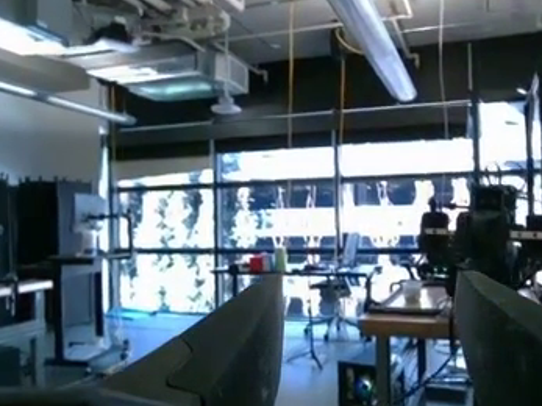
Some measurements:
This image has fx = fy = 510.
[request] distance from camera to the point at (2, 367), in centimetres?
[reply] 328 cm
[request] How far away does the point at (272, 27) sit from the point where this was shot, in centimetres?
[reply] 482 cm
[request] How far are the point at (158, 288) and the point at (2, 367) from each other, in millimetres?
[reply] 2106 mm
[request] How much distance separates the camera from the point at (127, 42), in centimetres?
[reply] 450 cm
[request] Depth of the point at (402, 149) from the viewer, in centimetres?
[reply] 493 cm
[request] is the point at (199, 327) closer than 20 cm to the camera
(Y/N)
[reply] Y
